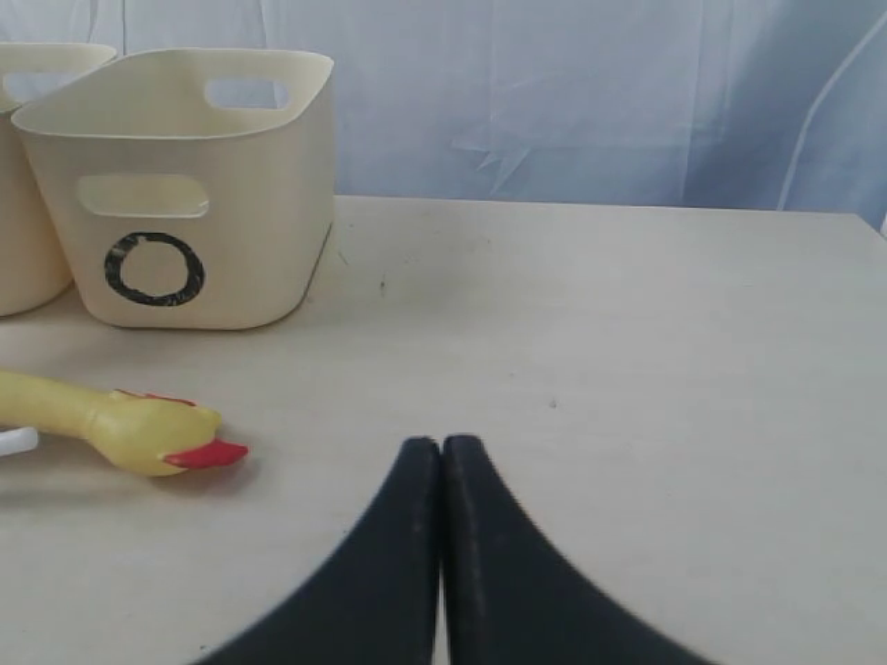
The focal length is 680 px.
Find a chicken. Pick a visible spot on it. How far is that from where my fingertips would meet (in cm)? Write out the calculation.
Where the fingertips would meet: pixel (438, 484), depth ≈ 12.0 cm
Chicken: pixel (148, 435), depth ≈ 34.7 cm
Forward = object depth - fingertip depth = 34.7 - 12.0 = 22.7 cm
Right of the fingertips ≈ -14.7 cm
Down from the fingertips ≈ 3.5 cm
Total distance = sqrt(forward^2 + right^2 + down^2) = sqrt(22.7^2 + (-14.7)^2 + 3.5^2) = 27.3 cm
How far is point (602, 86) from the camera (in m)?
0.747
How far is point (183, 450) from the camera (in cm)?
35.3
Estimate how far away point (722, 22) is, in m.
0.714
